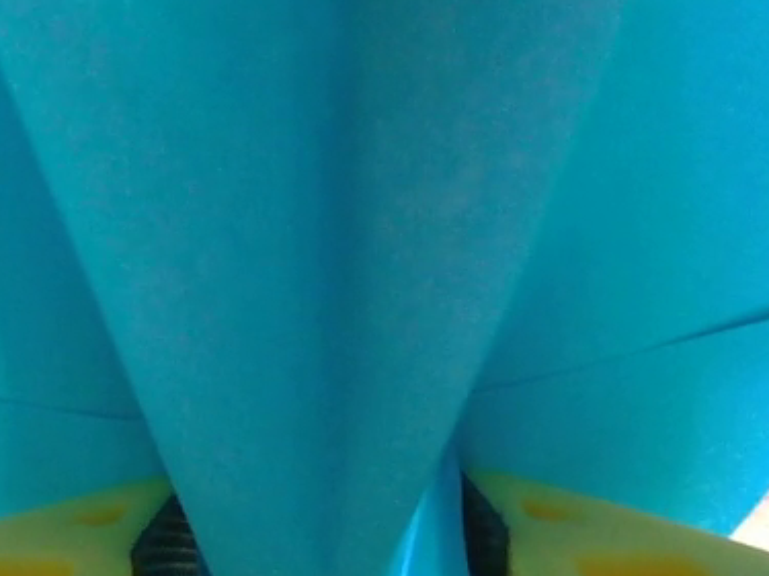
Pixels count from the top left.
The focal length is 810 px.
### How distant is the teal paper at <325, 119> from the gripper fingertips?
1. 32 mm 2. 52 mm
2

